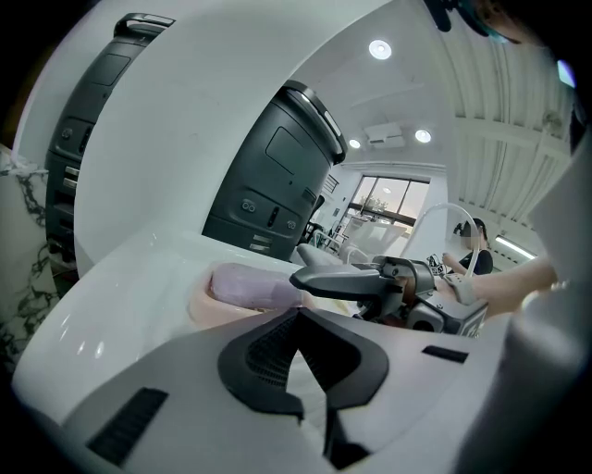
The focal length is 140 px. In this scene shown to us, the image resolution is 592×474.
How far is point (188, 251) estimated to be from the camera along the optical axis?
0.139 meters

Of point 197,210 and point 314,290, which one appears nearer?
point 314,290

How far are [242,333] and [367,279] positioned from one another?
10.0 cm

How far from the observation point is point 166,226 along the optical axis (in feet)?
0.450

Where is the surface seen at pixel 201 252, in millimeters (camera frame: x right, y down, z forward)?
(-116, 15, 150)

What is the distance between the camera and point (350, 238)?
1239 mm

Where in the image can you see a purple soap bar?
[249, 285]

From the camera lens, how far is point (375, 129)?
4.027m

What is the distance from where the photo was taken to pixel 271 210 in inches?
21.58

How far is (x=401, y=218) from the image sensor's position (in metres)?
4.584

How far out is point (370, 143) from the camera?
470.6cm

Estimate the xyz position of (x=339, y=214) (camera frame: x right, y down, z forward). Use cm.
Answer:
(226.0, -132.2, 693.8)

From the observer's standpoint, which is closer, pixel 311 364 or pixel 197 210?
pixel 311 364

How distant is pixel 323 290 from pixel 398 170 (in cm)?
684.4

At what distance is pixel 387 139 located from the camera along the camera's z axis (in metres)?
4.126

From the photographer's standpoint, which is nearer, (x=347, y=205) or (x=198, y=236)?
(x=198, y=236)

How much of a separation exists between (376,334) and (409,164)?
6.661 metres

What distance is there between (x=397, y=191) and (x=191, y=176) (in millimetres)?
6891
